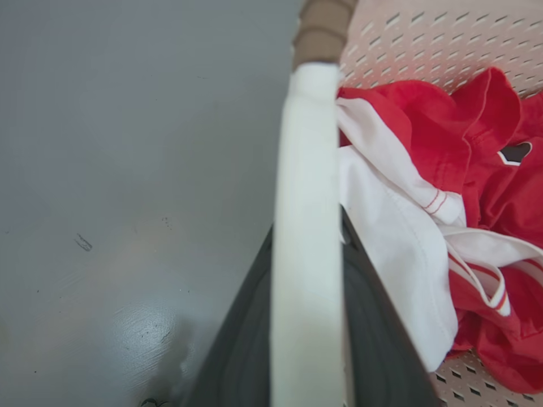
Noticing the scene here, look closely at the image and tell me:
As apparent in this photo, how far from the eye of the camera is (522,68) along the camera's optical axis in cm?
15.4

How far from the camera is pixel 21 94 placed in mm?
311

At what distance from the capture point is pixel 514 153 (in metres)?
0.17

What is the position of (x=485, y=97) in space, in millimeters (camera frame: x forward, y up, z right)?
(157, 67, 135)

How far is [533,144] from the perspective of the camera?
0.542ft

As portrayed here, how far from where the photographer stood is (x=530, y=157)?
16.5 cm

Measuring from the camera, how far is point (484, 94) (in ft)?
0.51

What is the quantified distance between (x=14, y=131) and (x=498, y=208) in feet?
1.49

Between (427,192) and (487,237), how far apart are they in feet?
0.14

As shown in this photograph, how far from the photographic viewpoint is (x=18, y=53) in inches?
12.27

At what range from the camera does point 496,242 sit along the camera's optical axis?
0.432ft

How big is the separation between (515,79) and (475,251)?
0.13m

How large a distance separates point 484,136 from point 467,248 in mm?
87

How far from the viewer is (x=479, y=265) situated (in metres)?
0.14

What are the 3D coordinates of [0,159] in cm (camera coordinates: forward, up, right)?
(30.9, 4.6, -28.6)

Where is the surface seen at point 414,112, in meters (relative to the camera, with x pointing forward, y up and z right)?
(0.161, 0.056, 0.089)
